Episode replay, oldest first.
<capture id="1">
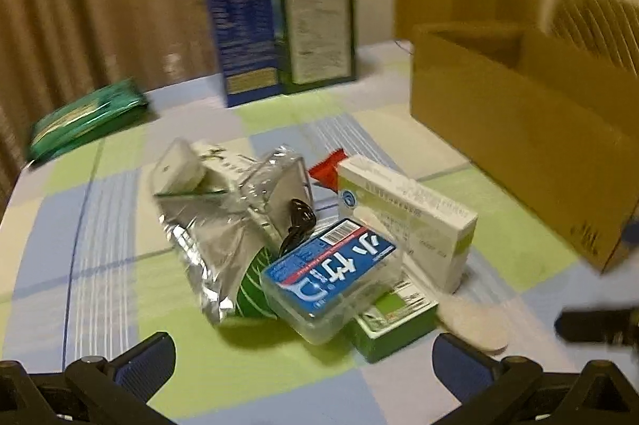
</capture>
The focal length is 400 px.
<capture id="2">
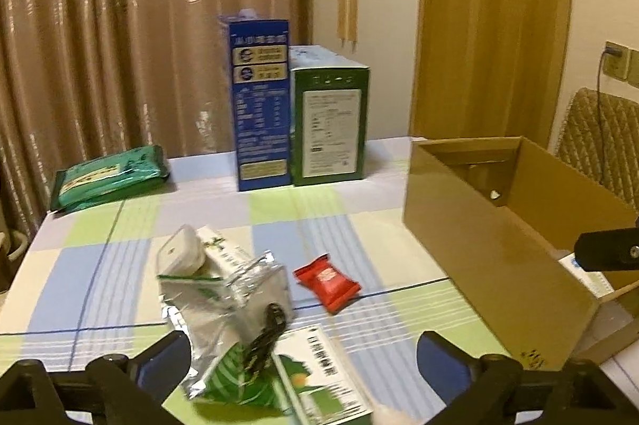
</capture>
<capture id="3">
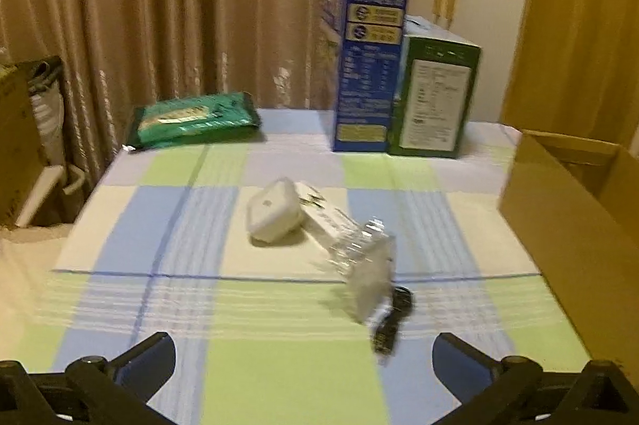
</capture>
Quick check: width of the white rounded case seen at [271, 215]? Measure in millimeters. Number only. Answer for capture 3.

65

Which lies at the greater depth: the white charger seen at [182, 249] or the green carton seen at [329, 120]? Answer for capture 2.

green carton

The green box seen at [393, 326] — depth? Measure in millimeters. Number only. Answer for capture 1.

236

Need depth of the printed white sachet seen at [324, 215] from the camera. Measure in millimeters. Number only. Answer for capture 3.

435

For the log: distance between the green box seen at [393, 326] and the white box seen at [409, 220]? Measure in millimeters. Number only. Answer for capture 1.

78

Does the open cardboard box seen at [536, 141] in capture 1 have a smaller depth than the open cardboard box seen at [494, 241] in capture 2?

yes

